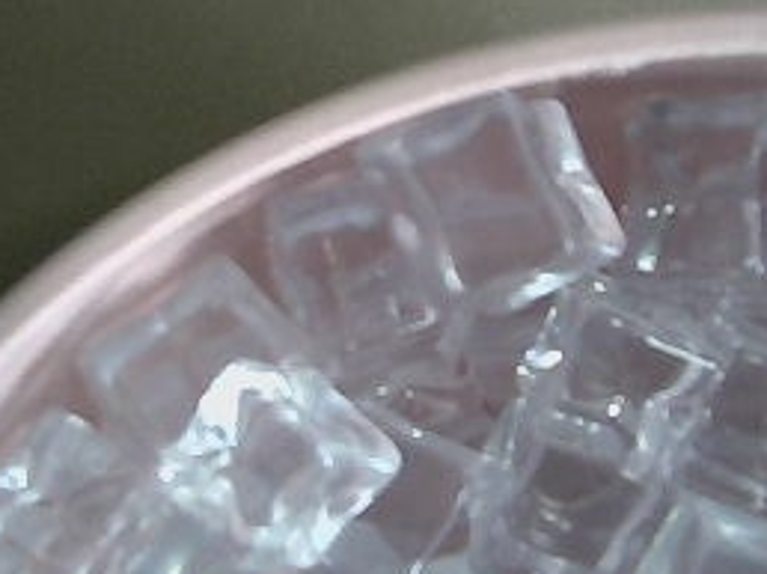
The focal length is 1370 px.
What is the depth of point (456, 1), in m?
0.213
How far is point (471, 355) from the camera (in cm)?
16.9
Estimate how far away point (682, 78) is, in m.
0.159
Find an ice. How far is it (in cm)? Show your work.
Position in the image: (274, 459)
Edge pixels: (202, 398), (347, 525)
Span in pixels = √((347 - 202)² + (525 - 398)²) = 193 px
Physical span ≈ 2.3 cm
Depth = focal length × physical span / span in pixels = 1370 × 2.3 / 193 = 16.3 cm
